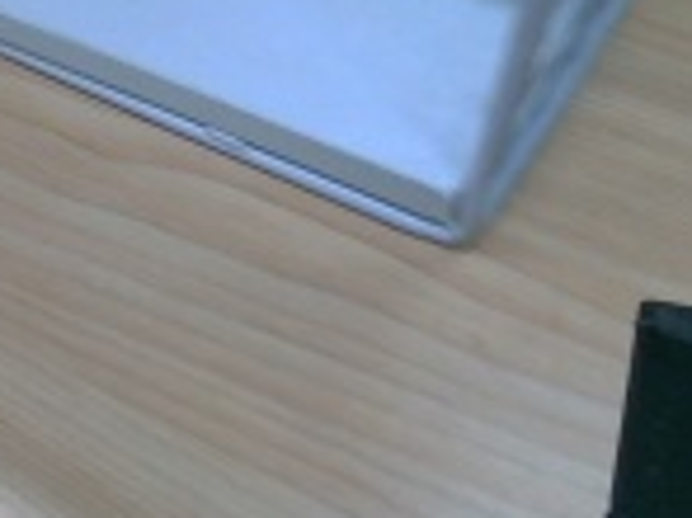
**how far between pixel (63, 350) and pixel (571, 261)
Measure in inches.**
approximately 4.3 inches

**Which is nearer to us in this shot, pixel (63, 350) or pixel (614, 270)?**
pixel (63, 350)

**Give the depth of pixel (600, 463) relative to the camera. Measure in inches.**
approximately 7.9 inches

**Would you say pixel (571, 261) sits under 7.1 inches away from the camera? Write 1 for yes and 0 for no.**
0

**Checking: how far is pixel (171, 105) from my camera right now (inches)?**
approximately 9.7 inches

**What depth does the camera see pixel (124, 317) at (inches)?**
approximately 8.2 inches

**does pixel (223, 482) exceed 17 inches in distance from the camera
Write 1 for yes and 0 for no.**
0

**If you stretched a string from pixel (600, 463) straight to pixel (223, 482), how long would it be (inches)?**
approximately 2.8 inches

